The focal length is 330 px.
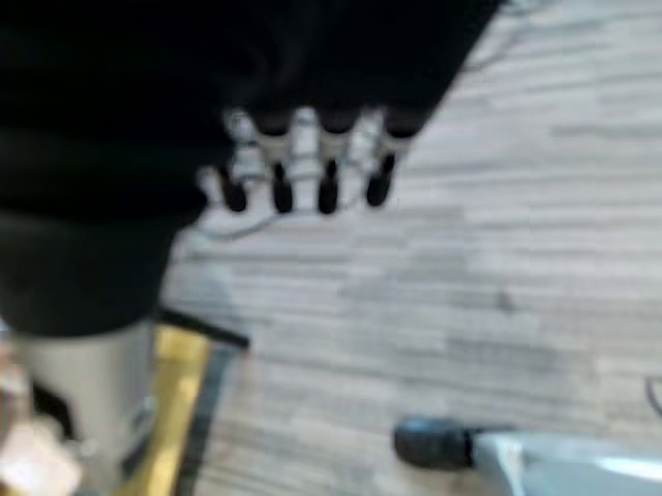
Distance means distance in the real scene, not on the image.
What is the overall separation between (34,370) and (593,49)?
110.5cm

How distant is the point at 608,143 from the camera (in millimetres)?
647

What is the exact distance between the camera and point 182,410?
0.537 metres

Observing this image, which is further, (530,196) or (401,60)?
(530,196)

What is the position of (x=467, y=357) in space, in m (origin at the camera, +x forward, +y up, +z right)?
(0.559, -0.161, 0.257)

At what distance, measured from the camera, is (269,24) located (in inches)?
2.50

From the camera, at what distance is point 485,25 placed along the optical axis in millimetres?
75

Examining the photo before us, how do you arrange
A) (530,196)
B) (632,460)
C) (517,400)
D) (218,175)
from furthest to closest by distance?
(530,196), (517,400), (632,460), (218,175)

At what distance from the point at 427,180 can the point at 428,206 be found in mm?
68

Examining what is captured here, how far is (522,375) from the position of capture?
525 mm

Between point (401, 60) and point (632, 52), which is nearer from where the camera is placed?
point (401, 60)

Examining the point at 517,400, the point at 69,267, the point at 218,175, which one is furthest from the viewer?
the point at 517,400

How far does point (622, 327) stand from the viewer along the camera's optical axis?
512 millimetres

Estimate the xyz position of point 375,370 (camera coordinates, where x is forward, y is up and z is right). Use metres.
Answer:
(0.593, -0.195, 0.108)

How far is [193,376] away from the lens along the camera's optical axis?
558 millimetres

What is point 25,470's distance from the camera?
0.324 m

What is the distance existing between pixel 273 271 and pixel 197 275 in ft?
0.672

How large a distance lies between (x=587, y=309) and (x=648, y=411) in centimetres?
16.0

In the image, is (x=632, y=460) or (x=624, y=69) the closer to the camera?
(x=632, y=460)

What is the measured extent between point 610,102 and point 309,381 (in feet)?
2.781

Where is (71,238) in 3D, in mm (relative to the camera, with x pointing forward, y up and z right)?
(64, 5, -48)

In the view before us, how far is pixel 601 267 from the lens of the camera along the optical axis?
0.557 m

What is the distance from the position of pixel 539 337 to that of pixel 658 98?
581 mm
